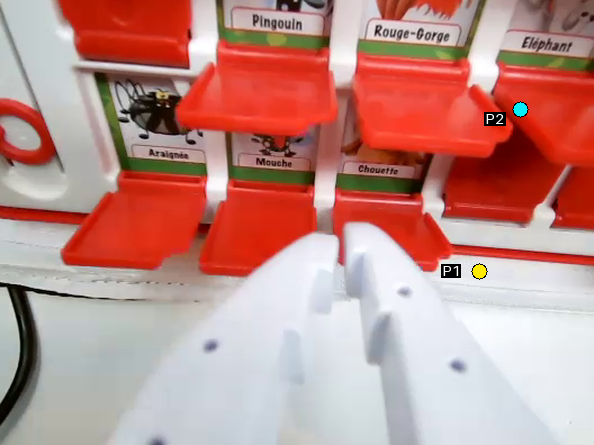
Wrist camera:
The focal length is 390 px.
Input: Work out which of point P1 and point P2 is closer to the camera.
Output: point P2
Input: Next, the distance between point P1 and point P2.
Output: roughly 6.9 centimeters
